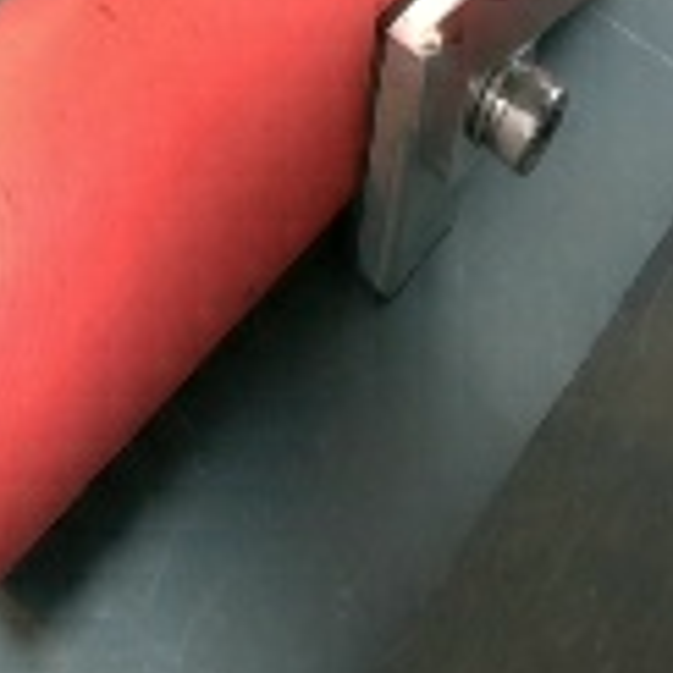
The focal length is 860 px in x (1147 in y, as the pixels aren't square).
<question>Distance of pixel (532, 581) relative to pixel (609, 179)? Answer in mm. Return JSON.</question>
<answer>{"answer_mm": 67}</answer>
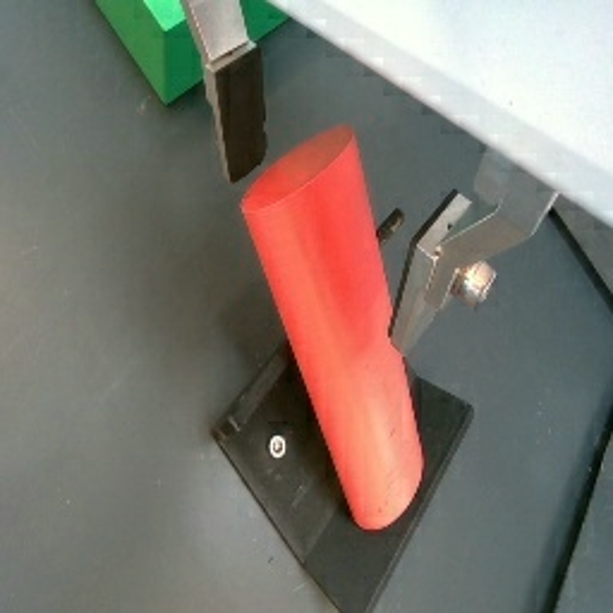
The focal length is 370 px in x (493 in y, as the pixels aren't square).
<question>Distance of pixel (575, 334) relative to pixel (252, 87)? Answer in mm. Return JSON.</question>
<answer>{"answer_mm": 334}</answer>
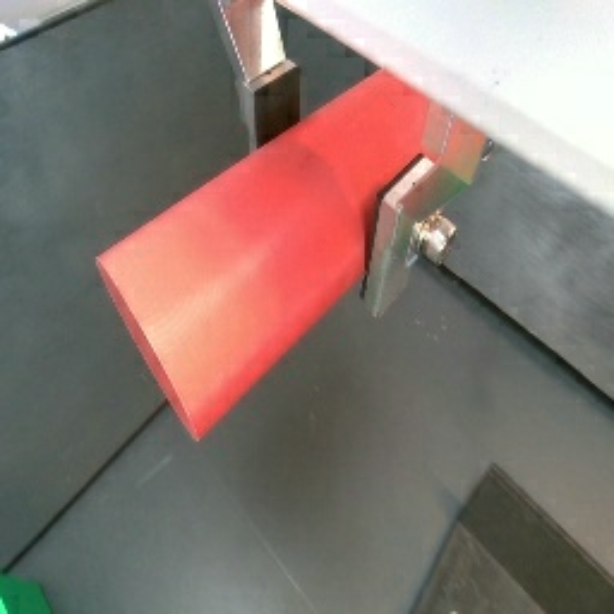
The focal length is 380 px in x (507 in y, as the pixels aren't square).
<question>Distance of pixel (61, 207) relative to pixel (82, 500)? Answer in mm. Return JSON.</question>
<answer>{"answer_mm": 159}</answer>
